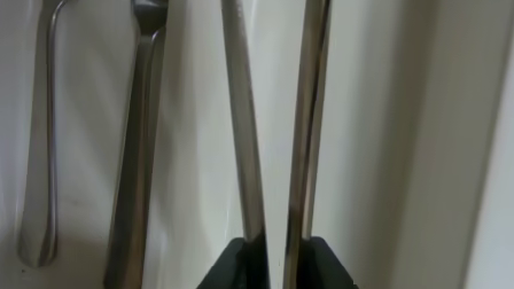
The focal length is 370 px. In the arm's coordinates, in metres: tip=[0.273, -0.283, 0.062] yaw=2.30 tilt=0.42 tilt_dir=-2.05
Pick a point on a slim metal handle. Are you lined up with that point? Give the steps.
Slim metal handle: at (308, 90)
Going straight down, the gripper lands at: (302, 193)
Gap right in the picture ≈ 0.002 m
Gap up in the picture ≈ 0.044 m
Picture right, in the arm's axes = (cos(yaw), sin(yaw)) = (cos(2.30), sin(2.30)) = (-0.666, 0.746)
Picture up, in the arm's axes = (-sin(yaw), cos(yaw)) = (-0.746, -0.666)
Move = gap right · picture right + gap up · picture up = 0.002 · (-0.666, 0.746) + 0.044 · (-0.746, -0.666) = (-0.034, -0.028) m
Target = tip + move = (0.273, -0.283) + (-0.034, -0.028) = (0.239, -0.311) m
Length of the move = √((-0.034)² + (-0.028)²) = 0.044 m
Lined up (within 0.02 m)? 0.044 ≥ 0.02, so no
